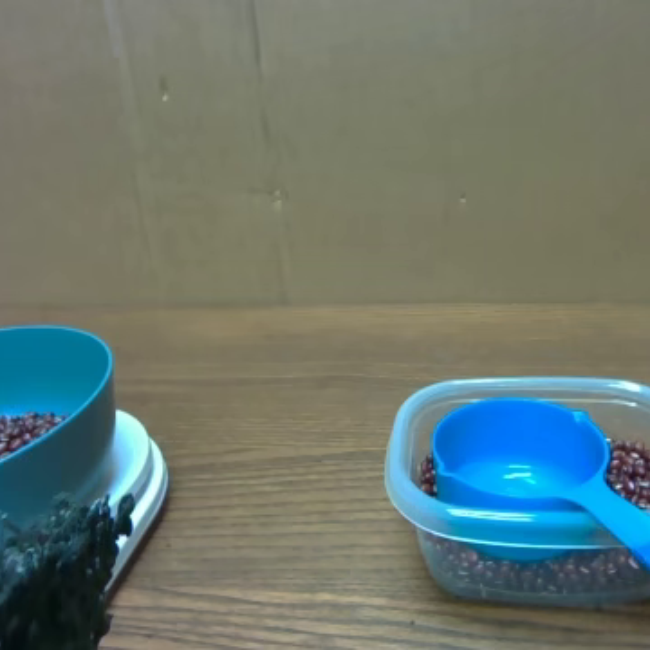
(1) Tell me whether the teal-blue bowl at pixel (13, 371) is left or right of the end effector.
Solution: left
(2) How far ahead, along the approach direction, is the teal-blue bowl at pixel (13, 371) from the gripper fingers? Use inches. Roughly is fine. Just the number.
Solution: 10
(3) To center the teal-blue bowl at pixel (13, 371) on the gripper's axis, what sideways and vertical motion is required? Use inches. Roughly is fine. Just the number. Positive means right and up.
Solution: (-10, -4)
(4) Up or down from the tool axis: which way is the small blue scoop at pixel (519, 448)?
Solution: down
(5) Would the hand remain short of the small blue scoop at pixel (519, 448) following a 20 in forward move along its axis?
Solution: Nope
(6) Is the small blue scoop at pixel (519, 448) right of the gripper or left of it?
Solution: right
